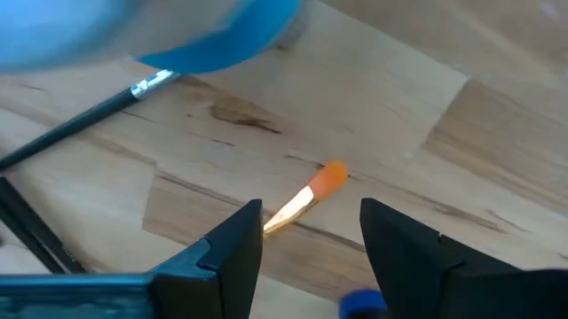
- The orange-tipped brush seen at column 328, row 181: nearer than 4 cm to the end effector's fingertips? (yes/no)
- Yes.
